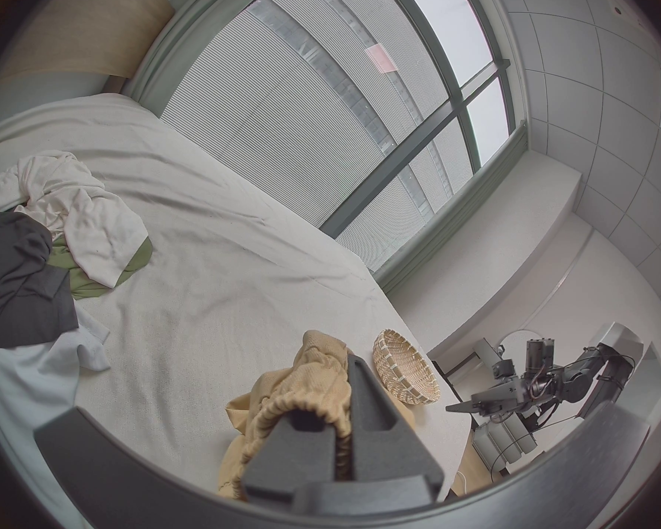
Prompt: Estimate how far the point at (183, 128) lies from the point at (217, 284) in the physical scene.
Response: Roughly 103.0cm

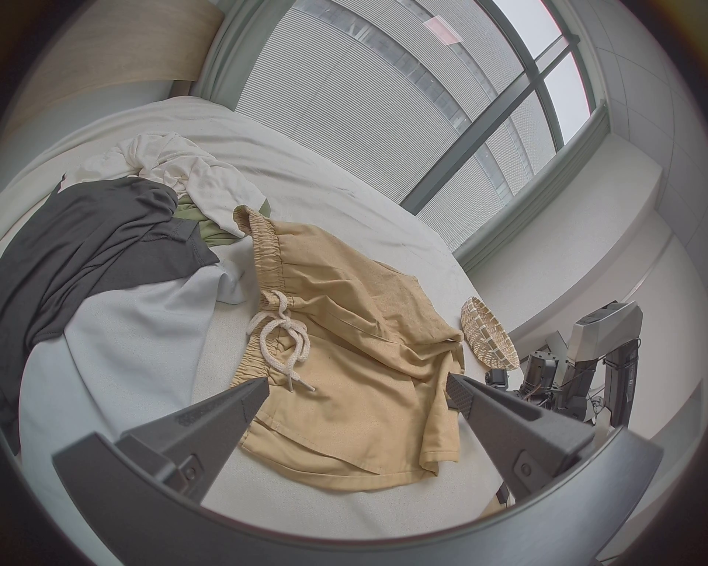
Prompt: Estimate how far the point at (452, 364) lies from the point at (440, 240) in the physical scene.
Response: Roughly 129.1cm

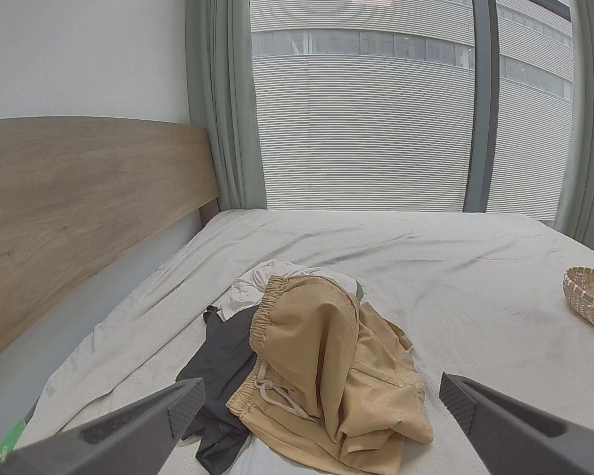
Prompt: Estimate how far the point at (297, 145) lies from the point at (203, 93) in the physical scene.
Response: Roughly 59.3cm

